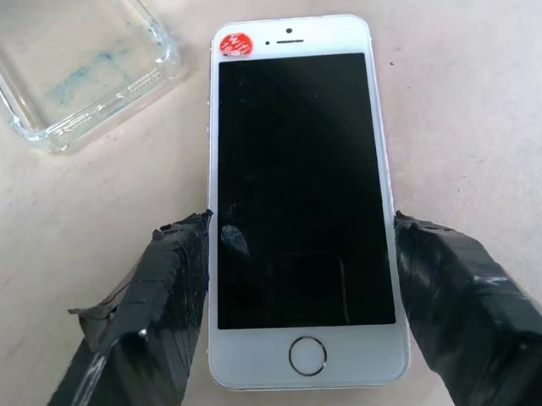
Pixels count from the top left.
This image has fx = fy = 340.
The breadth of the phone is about 55 millimetres.
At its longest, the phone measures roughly 120 millimetres.
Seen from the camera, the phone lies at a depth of 101 millimetres.
